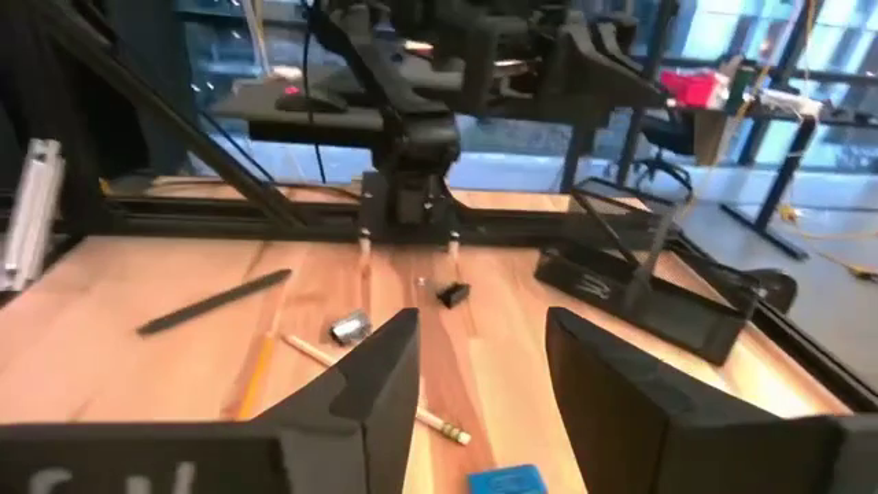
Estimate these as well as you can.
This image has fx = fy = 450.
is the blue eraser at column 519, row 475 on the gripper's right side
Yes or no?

yes

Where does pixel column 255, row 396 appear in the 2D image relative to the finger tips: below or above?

Pixel column 255, row 396 appears below the finger tips in the 2D image.

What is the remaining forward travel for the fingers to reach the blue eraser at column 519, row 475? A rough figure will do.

12 cm more.

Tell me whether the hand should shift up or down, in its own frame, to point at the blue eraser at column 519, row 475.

Shift down.

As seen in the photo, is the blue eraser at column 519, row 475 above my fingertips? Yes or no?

No.

